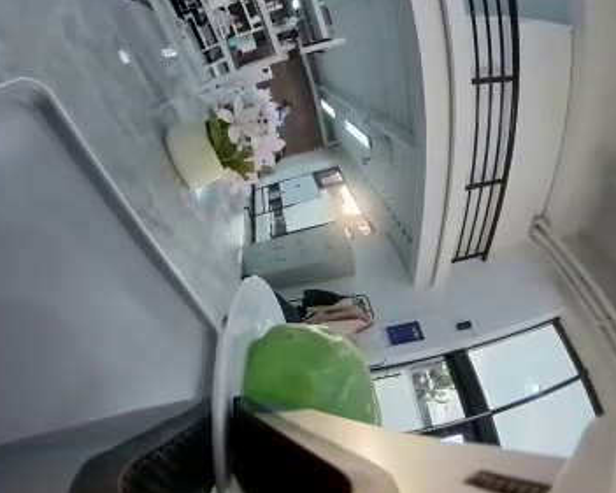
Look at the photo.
Camera distance of the spot at [313, 283]? (Unit: centimeters) Return JSON.
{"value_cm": 459}
If I'm looking through this camera, how far away is the spot at [439, 392]? (Unit: centimeters) Return JSON.
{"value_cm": 325}
For this photo, is the spot at [57, 300] or the spot at [443, 357] closer to the camera? Return JSON.
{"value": "spot at [57, 300]"}
What depth would a depth sensor at the camera report for the spot at [308, 204]? (Unit: centimeters) Return JSON.
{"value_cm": 605}
